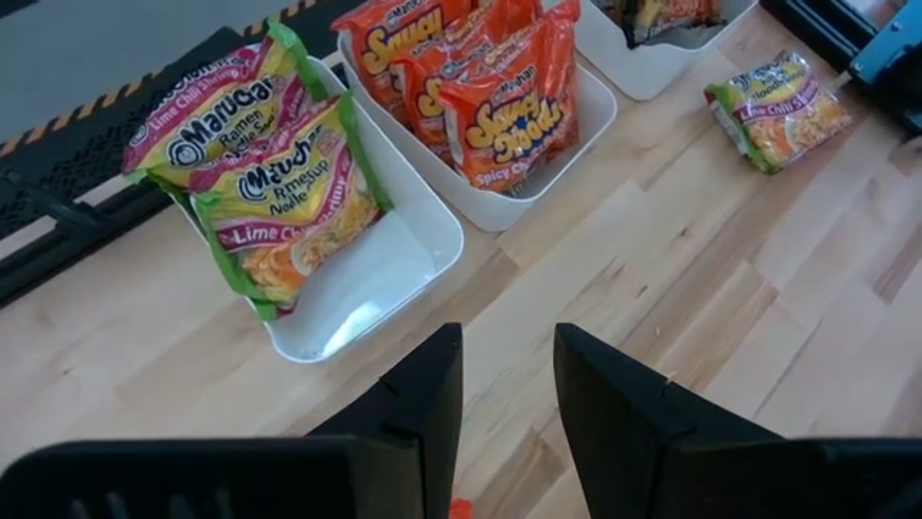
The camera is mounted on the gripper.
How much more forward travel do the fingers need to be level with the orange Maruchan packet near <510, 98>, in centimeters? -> 24.8 centimeters more.
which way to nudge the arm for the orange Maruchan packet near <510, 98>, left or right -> The orange Maruchan packet near <510, 98>? right.
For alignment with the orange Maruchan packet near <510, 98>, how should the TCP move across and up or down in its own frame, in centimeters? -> It's 2.1 centimeters to the right and 5.3 centimeters up.
